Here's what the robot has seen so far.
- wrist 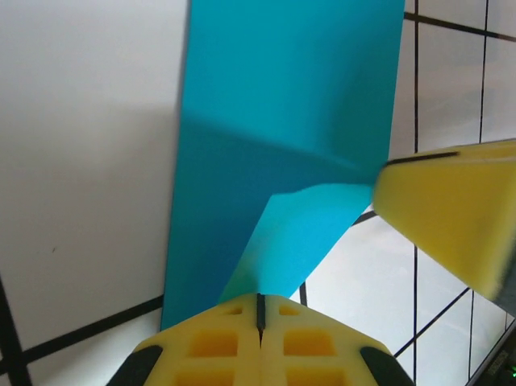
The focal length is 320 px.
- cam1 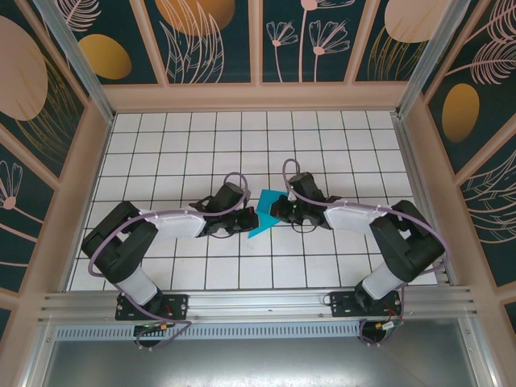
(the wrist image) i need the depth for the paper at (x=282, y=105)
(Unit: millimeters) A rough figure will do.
Measured from the camera, the paper at (x=282, y=105) is 120 mm away.

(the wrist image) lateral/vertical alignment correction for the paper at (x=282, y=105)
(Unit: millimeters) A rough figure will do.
For the TCP to aim directly at the paper at (x=282, y=105), the required in-plane correction is 8 mm right and 49 mm up.

